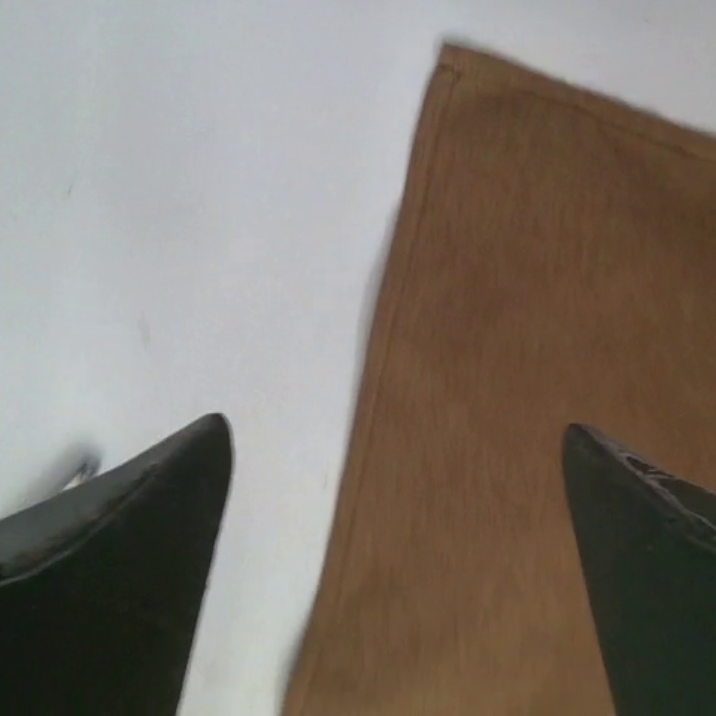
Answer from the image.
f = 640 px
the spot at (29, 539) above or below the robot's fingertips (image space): Below
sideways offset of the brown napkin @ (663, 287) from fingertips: Right 11.9 cm
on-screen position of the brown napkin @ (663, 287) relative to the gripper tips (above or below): Above
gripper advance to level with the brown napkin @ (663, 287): 12.5 cm
